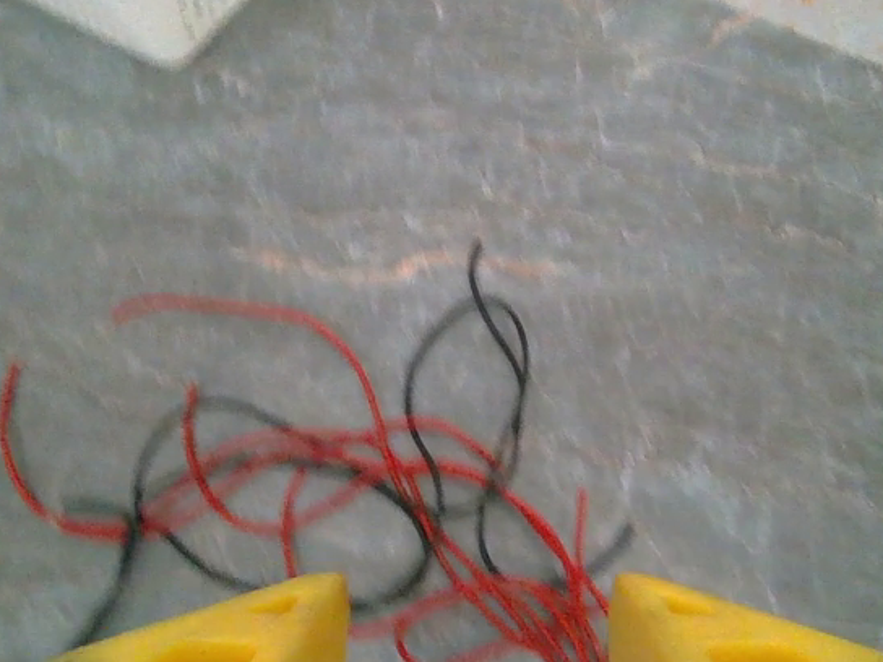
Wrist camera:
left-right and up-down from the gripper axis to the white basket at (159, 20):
left by 175 mm, up by 92 mm
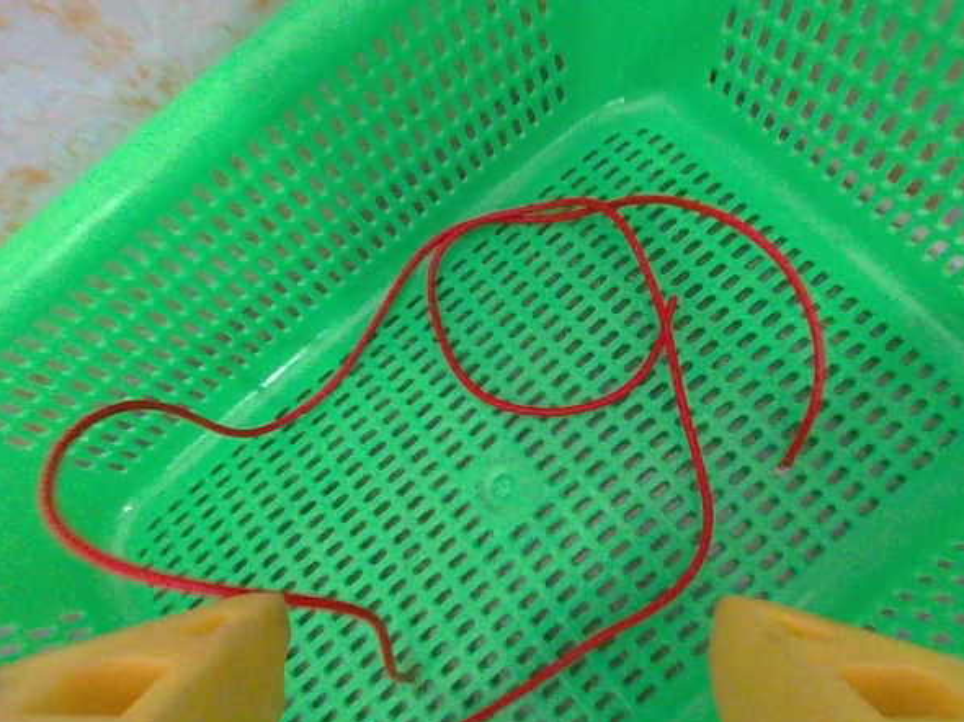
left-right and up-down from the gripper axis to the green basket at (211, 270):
left by 100 mm, up by 13 mm
